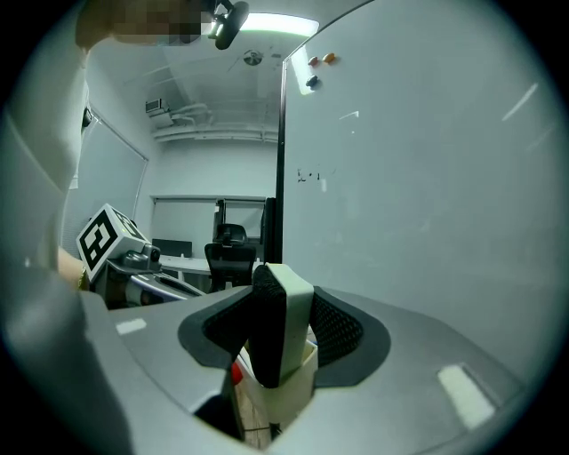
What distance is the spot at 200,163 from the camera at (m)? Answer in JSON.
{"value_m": 2.12}

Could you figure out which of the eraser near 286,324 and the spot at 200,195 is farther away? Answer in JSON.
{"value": "spot at 200,195"}

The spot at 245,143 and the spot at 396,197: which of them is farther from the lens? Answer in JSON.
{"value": "spot at 245,143"}

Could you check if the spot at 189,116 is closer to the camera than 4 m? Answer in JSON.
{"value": true}

